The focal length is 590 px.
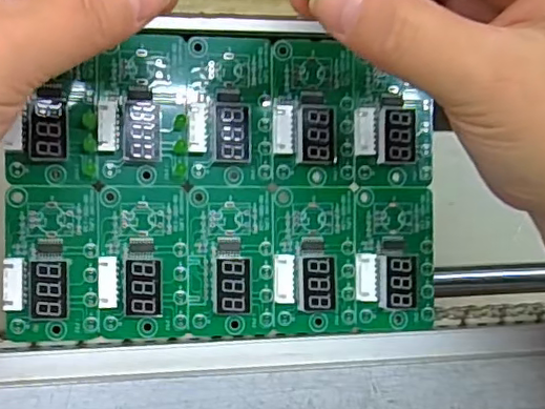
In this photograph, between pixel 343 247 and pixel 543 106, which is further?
pixel 343 247

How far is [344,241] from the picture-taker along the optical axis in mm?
264

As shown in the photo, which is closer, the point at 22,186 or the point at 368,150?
the point at 22,186

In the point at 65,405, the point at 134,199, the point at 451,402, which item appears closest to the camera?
the point at 65,405

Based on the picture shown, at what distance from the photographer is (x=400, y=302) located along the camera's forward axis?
26.2cm

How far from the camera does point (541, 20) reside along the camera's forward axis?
0.567 feet

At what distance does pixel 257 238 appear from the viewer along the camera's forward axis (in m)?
0.253

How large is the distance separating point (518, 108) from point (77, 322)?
0.568 feet

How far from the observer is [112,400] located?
222 mm

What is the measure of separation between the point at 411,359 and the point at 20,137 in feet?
0.616

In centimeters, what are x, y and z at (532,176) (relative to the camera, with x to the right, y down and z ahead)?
(7.4, -0.8, 18.2)

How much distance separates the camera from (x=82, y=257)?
0.231 meters

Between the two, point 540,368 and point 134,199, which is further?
point 540,368

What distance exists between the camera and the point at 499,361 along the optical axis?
0.885ft

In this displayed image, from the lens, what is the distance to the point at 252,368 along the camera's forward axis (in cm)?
24.0

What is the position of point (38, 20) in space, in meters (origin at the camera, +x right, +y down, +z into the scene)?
(-0.060, -0.047, 0.144)

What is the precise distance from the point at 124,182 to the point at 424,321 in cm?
14.6

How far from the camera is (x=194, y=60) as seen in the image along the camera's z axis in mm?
247

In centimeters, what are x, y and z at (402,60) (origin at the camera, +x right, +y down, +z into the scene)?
(3.5, -4.0, 17.3)

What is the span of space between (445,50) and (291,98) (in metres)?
0.097

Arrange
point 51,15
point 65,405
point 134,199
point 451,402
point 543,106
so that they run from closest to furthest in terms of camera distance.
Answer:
point 51,15 → point 543,106 → point 65,405 → point 134,199 → point 451,402
